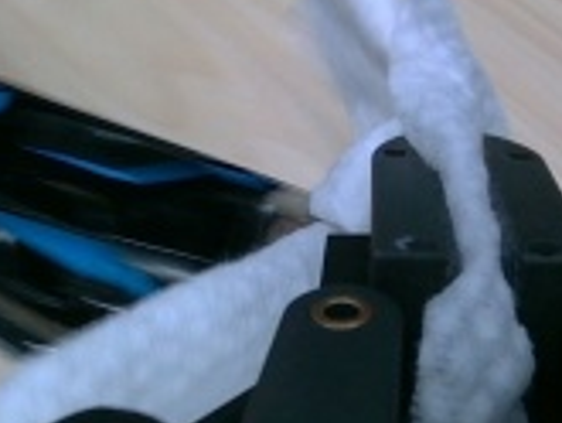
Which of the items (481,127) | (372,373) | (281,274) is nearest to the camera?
(372,373)

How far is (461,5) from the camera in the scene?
0.243m

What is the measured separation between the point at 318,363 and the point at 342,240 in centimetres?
2.6

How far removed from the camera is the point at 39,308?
15.9cm

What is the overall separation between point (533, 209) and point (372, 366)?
31 mm

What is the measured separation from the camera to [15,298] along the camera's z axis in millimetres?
162

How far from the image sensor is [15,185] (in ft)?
0.457

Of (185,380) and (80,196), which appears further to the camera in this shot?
(80,196)

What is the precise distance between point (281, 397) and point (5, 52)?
0.663ft

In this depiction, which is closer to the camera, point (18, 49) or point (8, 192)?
point (8, 192)

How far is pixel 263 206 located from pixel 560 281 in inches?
2.33

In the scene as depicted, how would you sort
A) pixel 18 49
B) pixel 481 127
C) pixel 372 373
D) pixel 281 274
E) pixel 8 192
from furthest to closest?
pixel 18 49
pixel 8 192
pixel 481 127
pixel 281 274
pixel 372 373

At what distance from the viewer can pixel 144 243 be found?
12.9 centimetres

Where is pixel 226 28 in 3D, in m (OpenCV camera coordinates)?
(-0.017, -0.059, 0.238)

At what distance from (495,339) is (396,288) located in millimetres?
11

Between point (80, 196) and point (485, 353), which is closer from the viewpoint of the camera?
point (485, 353)

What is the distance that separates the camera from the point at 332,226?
0.092 meters

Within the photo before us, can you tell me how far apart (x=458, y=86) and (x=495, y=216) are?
0.097ft

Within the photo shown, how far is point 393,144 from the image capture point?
0.100m

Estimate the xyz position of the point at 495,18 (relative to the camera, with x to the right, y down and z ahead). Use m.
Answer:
(0.073, -0.065, 0.239)

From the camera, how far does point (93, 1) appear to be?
24.6 centimetres

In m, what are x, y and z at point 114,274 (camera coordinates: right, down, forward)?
(-0.029, 0.011, 0.137)

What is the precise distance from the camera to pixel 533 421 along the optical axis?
2.99 inches
